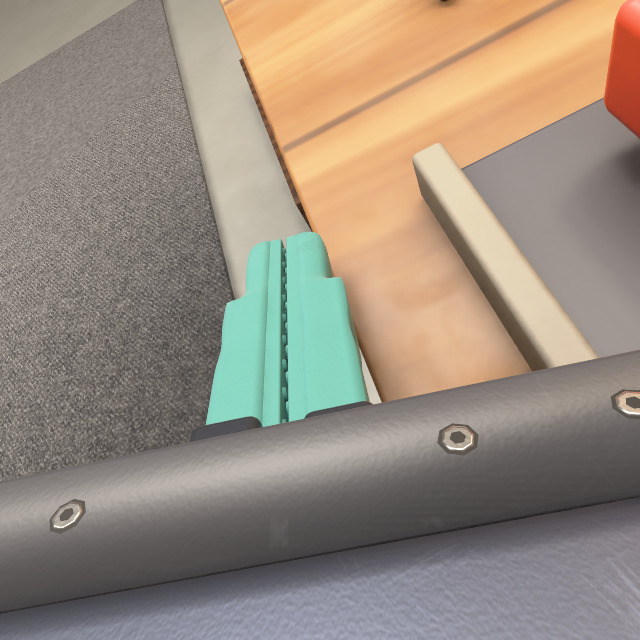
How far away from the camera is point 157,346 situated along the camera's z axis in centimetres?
132.2

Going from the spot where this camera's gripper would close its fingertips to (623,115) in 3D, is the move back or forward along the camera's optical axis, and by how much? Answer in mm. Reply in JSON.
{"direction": "back", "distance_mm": 38}

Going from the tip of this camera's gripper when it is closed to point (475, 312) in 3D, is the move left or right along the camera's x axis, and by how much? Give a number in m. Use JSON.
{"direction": "right", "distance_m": 0.051}

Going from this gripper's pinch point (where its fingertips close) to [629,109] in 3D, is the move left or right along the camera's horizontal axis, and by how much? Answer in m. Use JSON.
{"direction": "right", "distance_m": 0.078}

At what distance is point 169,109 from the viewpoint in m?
1.89

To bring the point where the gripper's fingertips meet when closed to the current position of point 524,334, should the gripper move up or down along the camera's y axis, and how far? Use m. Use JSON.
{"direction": "down", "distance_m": 0.020}

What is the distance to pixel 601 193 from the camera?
0.412 ft

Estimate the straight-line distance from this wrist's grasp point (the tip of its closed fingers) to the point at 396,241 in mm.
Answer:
33

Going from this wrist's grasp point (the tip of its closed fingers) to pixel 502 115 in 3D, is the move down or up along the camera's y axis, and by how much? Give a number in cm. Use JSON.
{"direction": "up", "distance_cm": 5.1}

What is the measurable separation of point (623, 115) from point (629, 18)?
0.070 ft

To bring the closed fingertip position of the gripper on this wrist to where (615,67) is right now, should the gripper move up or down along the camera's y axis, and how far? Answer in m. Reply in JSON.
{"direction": "up", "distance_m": 0.039}

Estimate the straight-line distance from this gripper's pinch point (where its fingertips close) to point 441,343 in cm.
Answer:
5.1

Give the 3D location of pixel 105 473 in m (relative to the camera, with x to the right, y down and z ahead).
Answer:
(-0.030, 0.021, 0.068)

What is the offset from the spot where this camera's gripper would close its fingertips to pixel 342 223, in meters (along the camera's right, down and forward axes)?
(0.016, -0.016, 0.014)

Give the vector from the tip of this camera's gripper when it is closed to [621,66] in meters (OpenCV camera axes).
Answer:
(0.074, -0.038, -0.045)

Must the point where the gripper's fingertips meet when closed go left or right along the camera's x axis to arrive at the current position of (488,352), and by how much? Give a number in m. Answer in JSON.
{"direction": "right", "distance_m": 0.052}

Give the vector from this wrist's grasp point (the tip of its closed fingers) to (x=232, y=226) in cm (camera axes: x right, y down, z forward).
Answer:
(-25.2, -26.2, 131.9)

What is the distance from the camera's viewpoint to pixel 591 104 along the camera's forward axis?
14.0 cm
